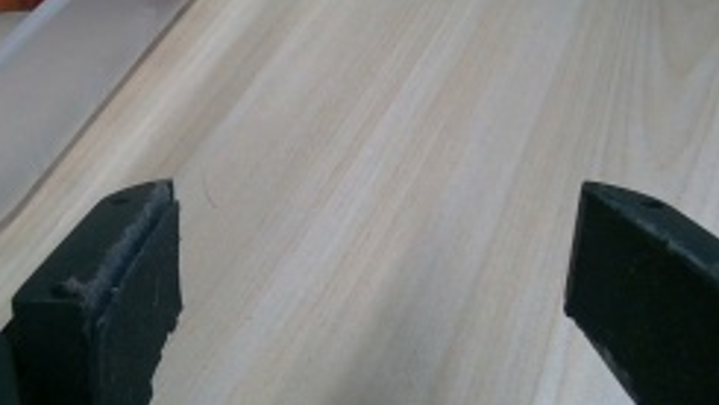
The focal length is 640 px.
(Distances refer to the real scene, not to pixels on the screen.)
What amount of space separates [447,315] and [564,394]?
3.2 cm

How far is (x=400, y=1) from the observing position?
22.0 cm

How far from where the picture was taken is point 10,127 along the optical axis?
0.432 ft

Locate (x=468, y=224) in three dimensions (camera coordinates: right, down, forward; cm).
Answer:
(2.9, 0.6, 17.4)

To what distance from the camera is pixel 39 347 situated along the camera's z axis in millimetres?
64

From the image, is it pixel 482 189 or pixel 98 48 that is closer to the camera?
pixel 98 48

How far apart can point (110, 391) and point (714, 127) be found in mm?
201

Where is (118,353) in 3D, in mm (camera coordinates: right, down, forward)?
(-27, 17, 70)

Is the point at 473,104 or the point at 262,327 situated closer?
the point at 262,327

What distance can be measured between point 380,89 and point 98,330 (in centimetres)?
14.4

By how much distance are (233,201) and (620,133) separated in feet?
0.39

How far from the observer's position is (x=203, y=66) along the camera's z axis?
0.630 feet

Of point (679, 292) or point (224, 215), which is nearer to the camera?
point (679, 292)

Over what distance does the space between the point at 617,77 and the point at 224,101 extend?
128mm

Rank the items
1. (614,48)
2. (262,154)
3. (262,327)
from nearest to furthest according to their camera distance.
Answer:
(262,327), (262,154), (614,48)

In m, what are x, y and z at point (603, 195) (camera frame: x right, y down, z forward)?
(0.033, -0.001, 0.090)

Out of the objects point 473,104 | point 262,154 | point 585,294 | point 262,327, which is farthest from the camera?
point 473,104

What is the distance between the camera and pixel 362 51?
205 mm

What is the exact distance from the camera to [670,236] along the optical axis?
7.8 cm

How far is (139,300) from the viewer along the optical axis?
0.08m

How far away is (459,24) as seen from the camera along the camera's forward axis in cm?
21.7

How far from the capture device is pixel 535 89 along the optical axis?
205mm
